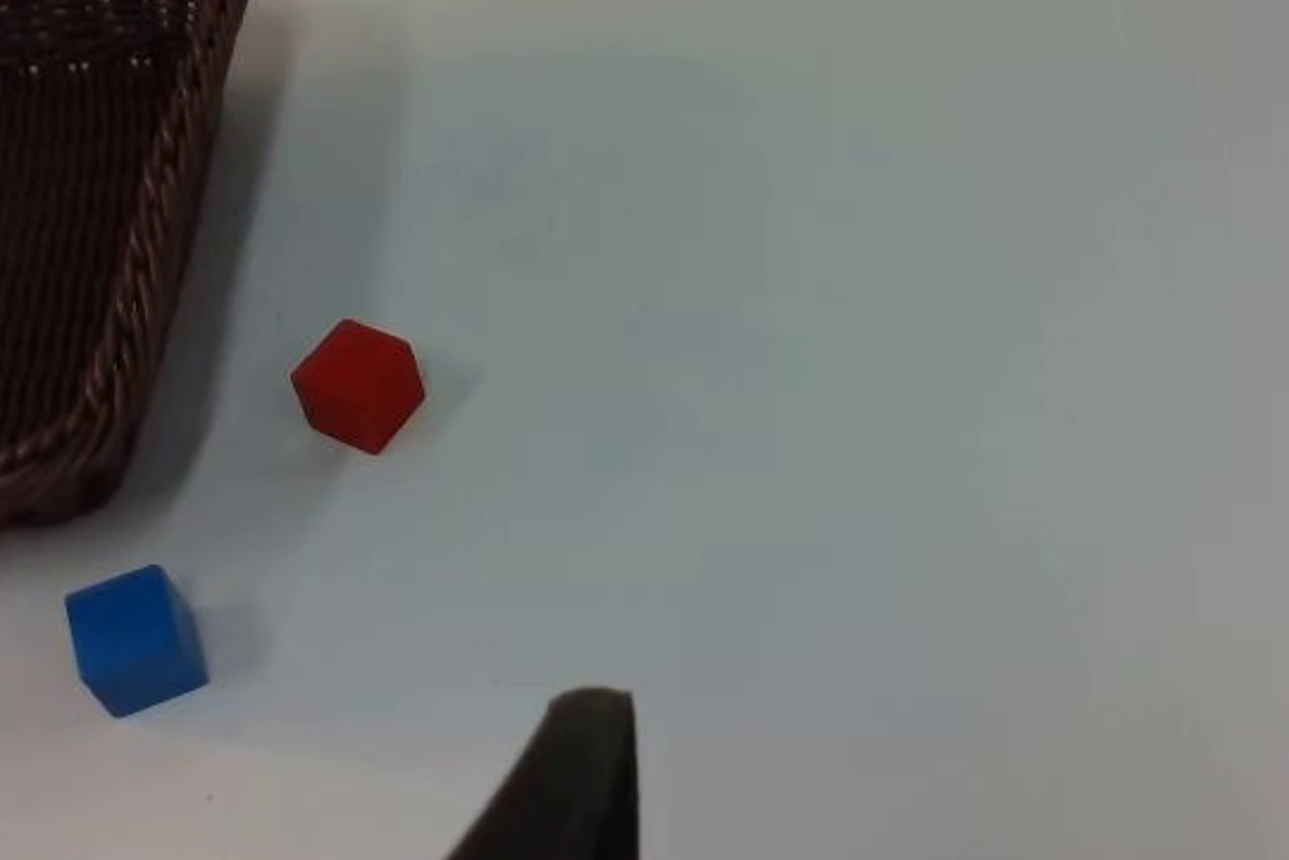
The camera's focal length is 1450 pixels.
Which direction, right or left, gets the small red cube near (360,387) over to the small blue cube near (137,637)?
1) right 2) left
2
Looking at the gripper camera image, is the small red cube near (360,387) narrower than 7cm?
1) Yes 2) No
1
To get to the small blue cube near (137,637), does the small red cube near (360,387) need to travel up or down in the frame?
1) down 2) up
1
